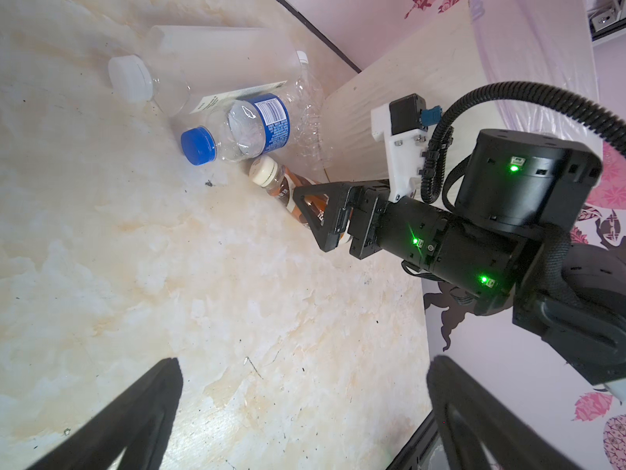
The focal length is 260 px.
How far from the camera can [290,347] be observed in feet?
1.091

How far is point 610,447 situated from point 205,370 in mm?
746

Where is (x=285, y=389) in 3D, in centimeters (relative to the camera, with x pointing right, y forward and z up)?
(-3.3, 32.1, -17.2)

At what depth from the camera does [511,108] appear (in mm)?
257

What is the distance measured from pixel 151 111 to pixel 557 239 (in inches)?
13.29

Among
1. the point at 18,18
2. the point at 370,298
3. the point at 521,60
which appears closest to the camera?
the point at 18,18

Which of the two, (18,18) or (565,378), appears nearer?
(18,18)

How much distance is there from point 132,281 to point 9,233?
0.255 feet

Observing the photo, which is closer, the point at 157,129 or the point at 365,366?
the point at 157,129

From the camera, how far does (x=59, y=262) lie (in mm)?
180

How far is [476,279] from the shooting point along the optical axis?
0.705ft

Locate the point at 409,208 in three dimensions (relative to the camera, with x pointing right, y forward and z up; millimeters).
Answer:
(91, 250, 24)

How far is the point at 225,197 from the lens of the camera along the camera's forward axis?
28.5 centimetres

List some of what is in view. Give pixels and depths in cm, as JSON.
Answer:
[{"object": "brown-labelled bottle", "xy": [281, 185], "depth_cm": 30.6}, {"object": "white cap", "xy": [130, 78], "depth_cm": 18.9}]

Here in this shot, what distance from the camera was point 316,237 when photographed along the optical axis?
0.265 m

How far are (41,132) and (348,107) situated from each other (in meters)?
0.339

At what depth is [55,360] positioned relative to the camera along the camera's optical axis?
17.5 cm

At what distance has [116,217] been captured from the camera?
0.208 meters
